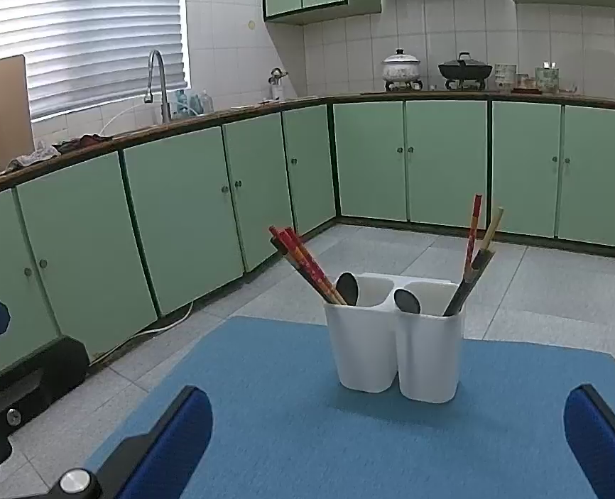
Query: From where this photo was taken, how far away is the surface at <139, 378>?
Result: It's 141.9 centimetres away.
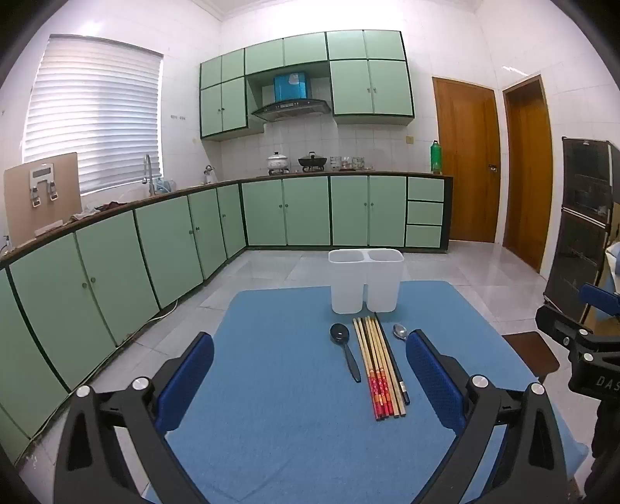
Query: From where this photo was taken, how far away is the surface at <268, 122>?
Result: It's 245.1 centimetres away.
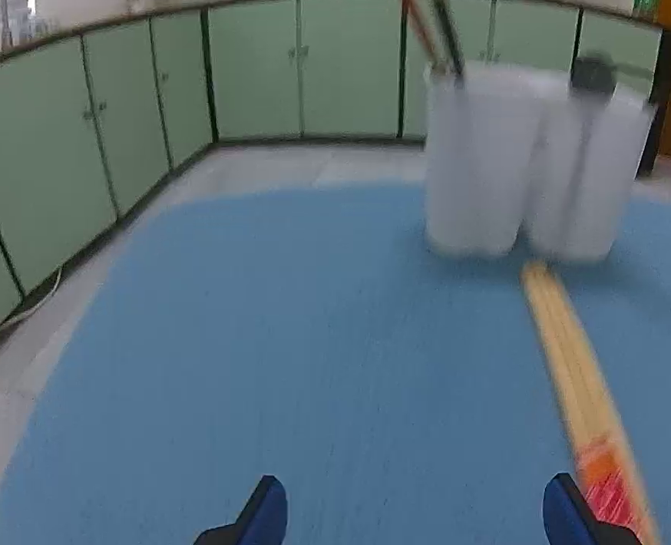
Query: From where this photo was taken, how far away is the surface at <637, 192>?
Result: It's 171.0 centimetres away.
